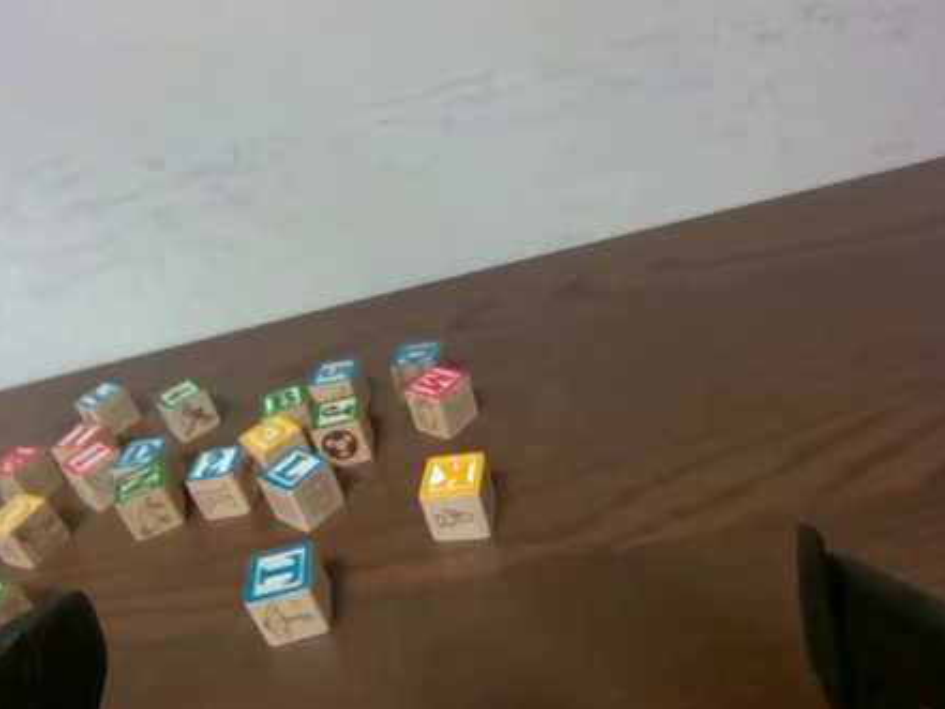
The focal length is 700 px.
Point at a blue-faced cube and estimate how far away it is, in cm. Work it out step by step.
Position in the image: (303, 493)
Endpoints: (278, 460), (325, 518)
Span in pixels = sqrt((325 - 278)^2 + (518 - 460)^2) = 75 px
True span: about 4.1 cm
Depth = focal length * true span / span in pixels = 700 * 4.1 / 75 = 38.3 cm
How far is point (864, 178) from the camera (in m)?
0.578
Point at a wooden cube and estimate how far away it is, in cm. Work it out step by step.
Position in the image: (290, 581)
Endpoints: (276, 551), (299, 638)
Span in pixels = sqrt((299 - 276)^2 + (638 - 551)^2) = 90 px
True span: about 4.0 cm
Depth = focal length * true span / span in pixels = 700 * 4.0 / 90 = 31.1 cm
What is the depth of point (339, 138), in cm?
55.2
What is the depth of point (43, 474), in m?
0.472
